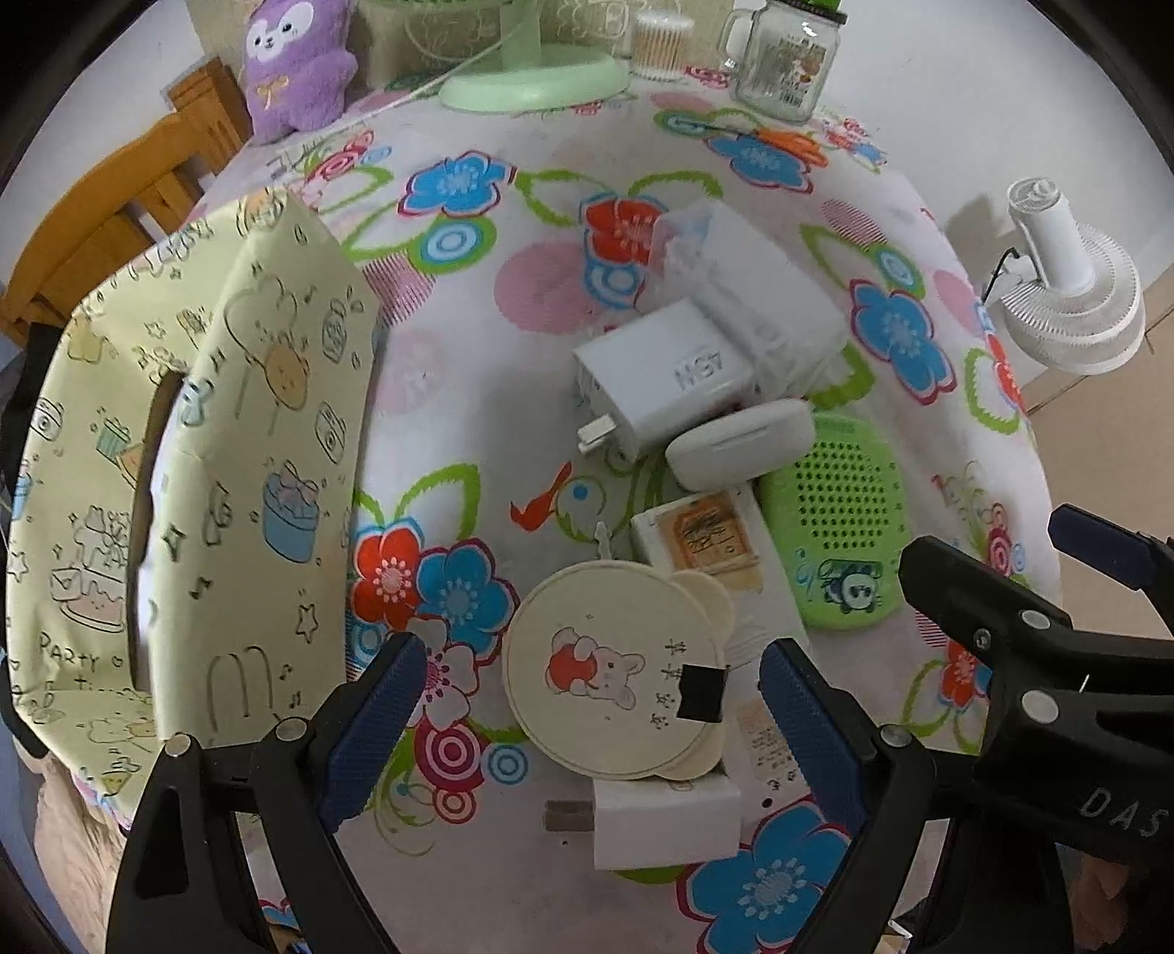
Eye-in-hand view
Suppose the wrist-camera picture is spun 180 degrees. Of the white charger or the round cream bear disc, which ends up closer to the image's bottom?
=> The white charger.
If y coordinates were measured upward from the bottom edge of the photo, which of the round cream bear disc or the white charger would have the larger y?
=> The white charger.
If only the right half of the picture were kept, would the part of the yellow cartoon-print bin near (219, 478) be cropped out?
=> Yes.
